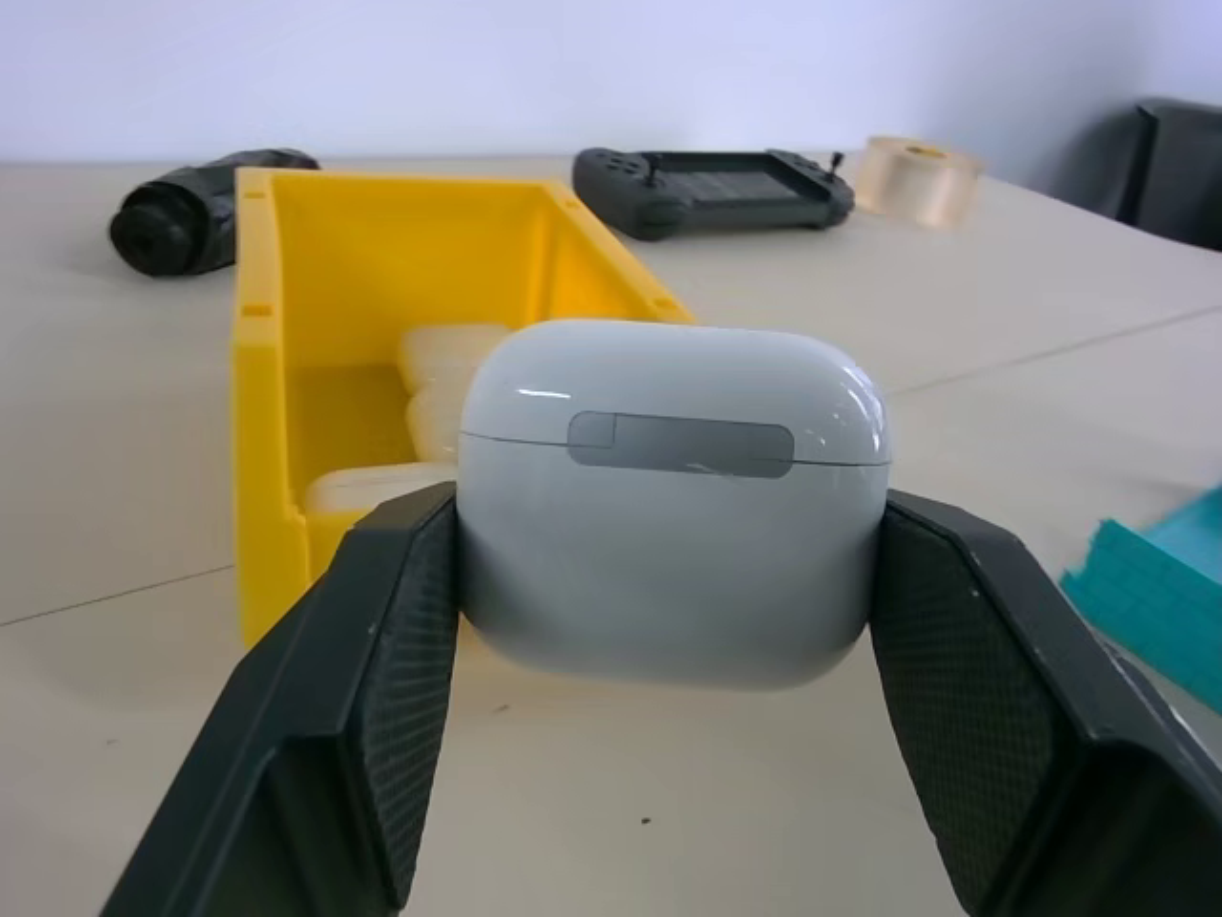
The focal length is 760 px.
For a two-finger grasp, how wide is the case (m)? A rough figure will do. 0.05
